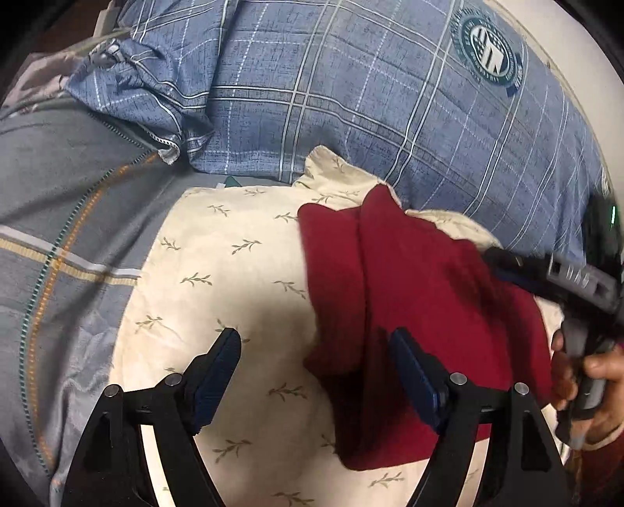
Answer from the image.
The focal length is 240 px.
In this photo, of pixel <284, 134> and pixel <156, 236>, the one closer to the camera is pixel <156, 236>.
In this image, the depth of pixel <144, 353> is roughly 4.9in.
The distance separating pixel <156, 236> and pixel <160, 105> is roughly 5.7in.
In camera coordinates, pixel <309, 170> has a depth of 10.8in.
Of pixel <446, 110> and pixel <160, 105>, the shallower in depth is pixel <160, 105>.
The distance from the camera to pixel <360, 193> is 10.9in.
The distance separating pixel <144, 353> and pixel <360, 193> is roughly 10.7in.
